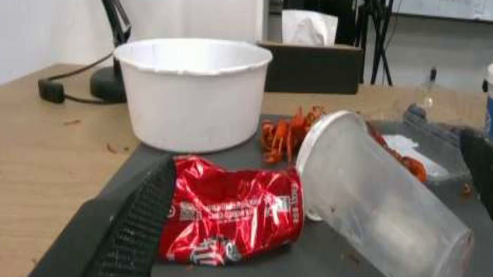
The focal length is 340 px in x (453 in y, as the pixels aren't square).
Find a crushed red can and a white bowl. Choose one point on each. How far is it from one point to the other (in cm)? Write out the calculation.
Crushed red can: at (229, 216), depth ≈ 29.1 cm
White bowl: at (194, 91), depth ≈ 41.7 cm
Offset across the image ≈ 10.9 cm
Depth offset = 41.7 − 29.1 = 12.6 cm
Straight-line distance = √(offset across the image² + depth offset²) = √(10.9² + 12.6²) = 16.7 cm
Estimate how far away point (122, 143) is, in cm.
48.2
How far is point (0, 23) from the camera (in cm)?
79.1
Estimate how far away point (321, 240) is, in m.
0.32
